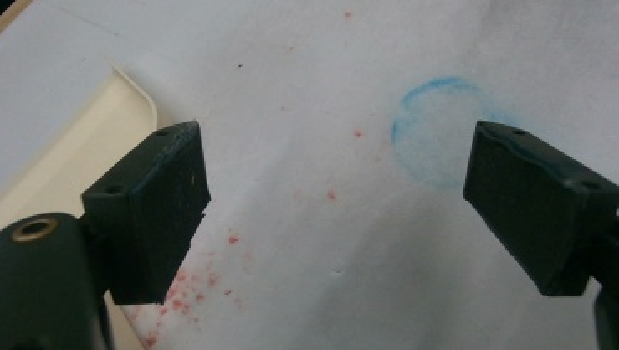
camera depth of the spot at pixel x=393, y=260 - 13 cm.
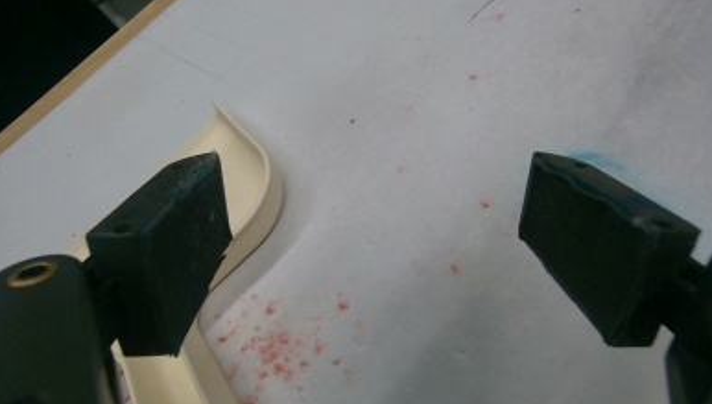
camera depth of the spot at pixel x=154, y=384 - 15 cm.
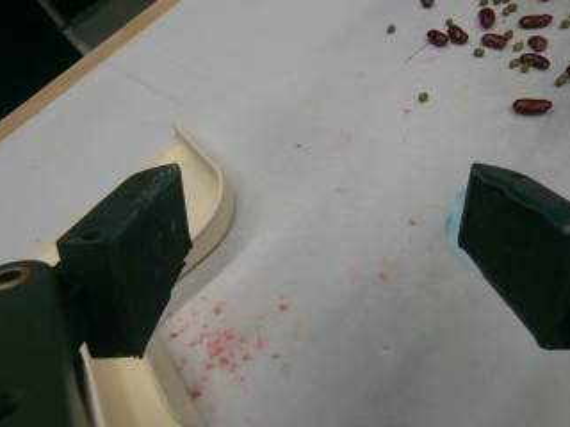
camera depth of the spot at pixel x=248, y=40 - 31 cm.
